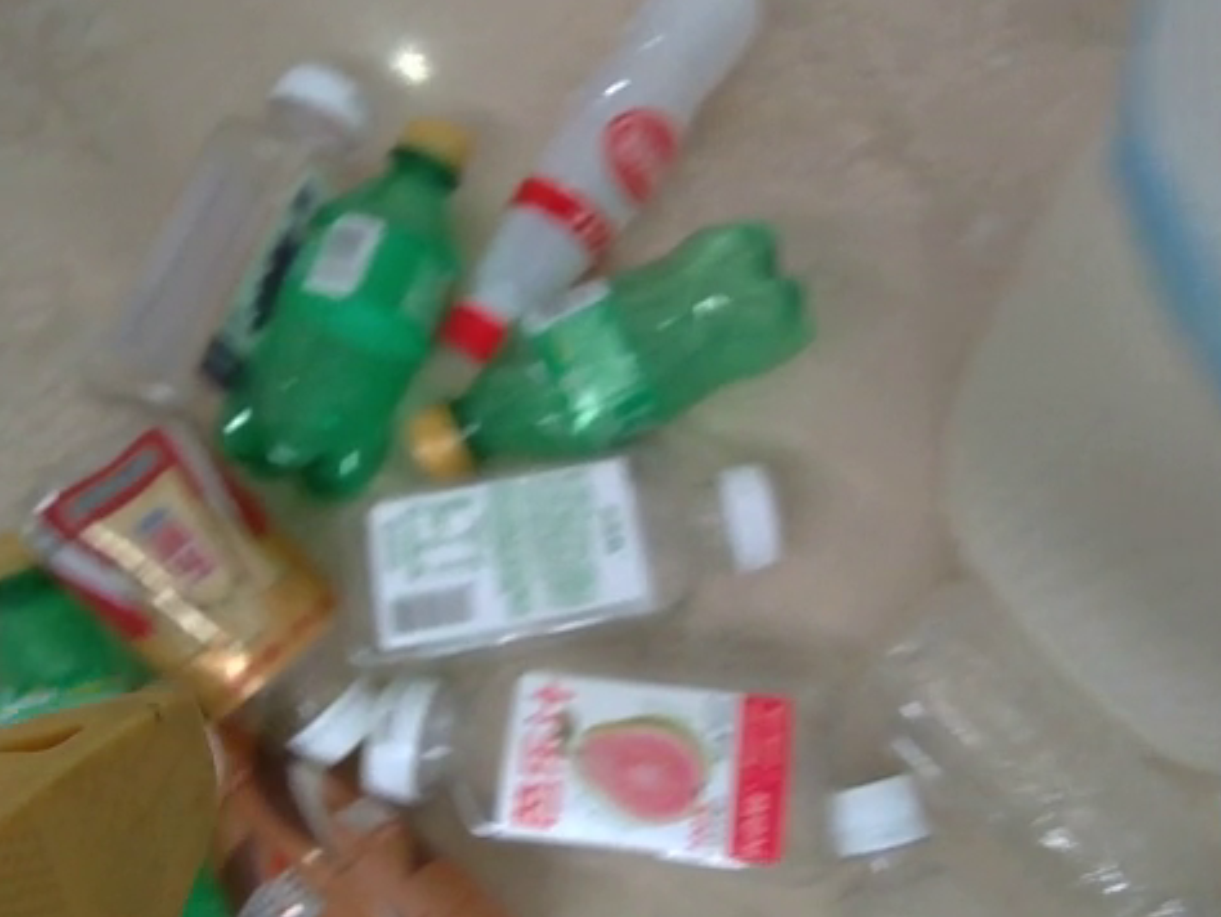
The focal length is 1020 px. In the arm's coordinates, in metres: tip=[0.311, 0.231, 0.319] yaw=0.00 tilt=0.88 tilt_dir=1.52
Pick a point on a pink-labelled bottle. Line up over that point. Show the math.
Pink-labelled bottle: at (640, 761)
Spot straight below the gripper: (671, 798)
Error right in the picture ≈ -0.010 m
Error up in the picture ≈ 0.012 m
Picture right, in the arm's axes = (cos(yaw), sin(yaw)) = (cos(0.00), sin(0.00)) = (1.000, 0.000)
Picture up, in the arm's axes = (-sin(yaw), cos(yaw)) = (0.000, 1.000)
Move = error right × picture right + error up × picture up = -0.010 × (1.000, 0.000) + 0.012 × (0.000, 1.000) = (-0.010, 0.012) m
New position = tip + move = (0.311, 0.231) + (-0.010, 0.012) = (0.301, 0.243) m
Distance to move = √((-0.010)² + 0.012²) = 0.016 m
Already lined up (within 0.02 m)? 0.016 < 0.02, so yes
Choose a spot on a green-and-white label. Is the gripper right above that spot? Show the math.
Green-and-white label: at (511, 552)
Spot straight below the gripper: (671, 798)
Error right in the picture ≈ -0.059 m
Error up in the picture ≈ 0.081 m
Picture right, in the arm's axes = (cos(yaw), sin(yaw)) = (cos(0.00), sin(0.00)) = (1.000, 0.000)
Picture up, in the arm's axes = (-sin(yaw), cos(yaw)) = (0.000, 1.000)
Move = error right × picture right + error up × picture up = -0.059 × (1.000, 0.000) + 0.081 × (0.000, 1.000) = (-0.059, 0.081) m
New position = tip + move = (0.311, 0.231) + (-0.059, 0.081) = (0.252, 0.312) m
Distance to move = √((-0.059)² + 0.081²) = 0.100 m
Lined up (within 0.02 m)? 0.100 ≥ 0.02, so no
